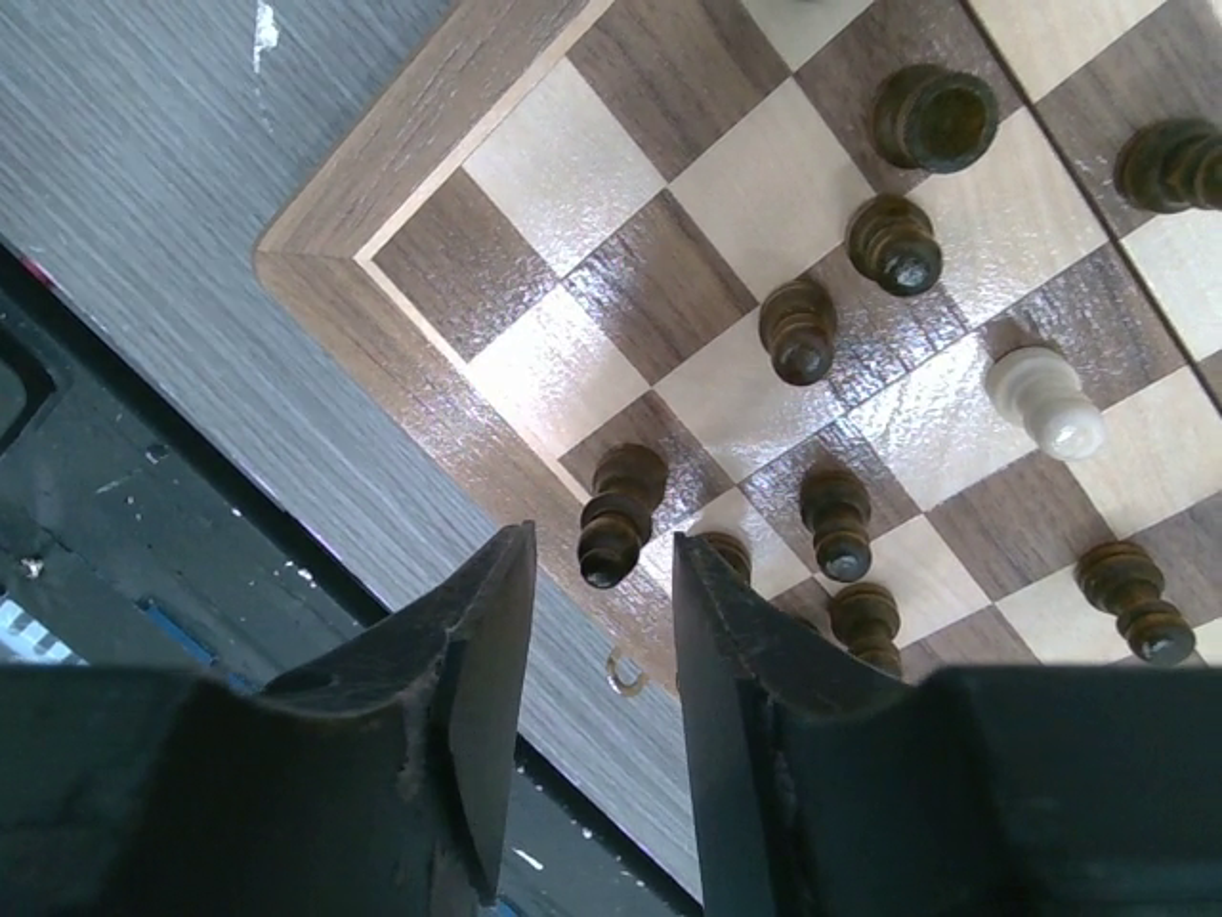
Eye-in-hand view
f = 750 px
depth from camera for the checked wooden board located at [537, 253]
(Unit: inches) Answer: Approximately 6.2 inches
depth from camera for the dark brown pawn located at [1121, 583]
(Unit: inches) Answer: Approximately 6.2 inches
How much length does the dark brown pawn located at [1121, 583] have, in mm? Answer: Approximately 27 millimetres
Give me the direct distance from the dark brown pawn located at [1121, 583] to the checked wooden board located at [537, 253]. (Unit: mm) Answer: Approximately 142 millimetres
